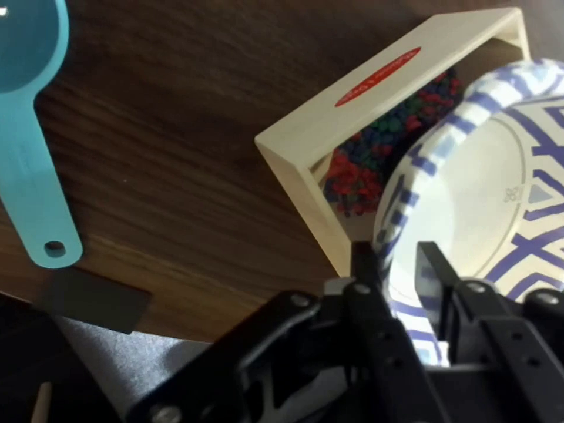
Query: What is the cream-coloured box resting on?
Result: A dark wooden surface
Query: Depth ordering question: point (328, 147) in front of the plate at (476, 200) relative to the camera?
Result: Yes
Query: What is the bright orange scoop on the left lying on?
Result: The scoop is light blue, not orange; it's on the dark wooden surface.
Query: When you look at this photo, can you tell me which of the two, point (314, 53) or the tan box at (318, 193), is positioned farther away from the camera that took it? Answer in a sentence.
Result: Of point (314, 53) and the tan box at (318, 193), the one farther from the camera is point (314, 53).
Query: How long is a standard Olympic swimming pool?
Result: 50 metres
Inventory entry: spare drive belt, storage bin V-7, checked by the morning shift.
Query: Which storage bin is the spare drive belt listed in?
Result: The spare drive belt is listed in bin V-7.
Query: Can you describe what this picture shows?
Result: A black gripper is at a blue and white patterned paper plate or bowl that partly covers a cream box, with a light blue scoop nearby on a dark wooden surface.
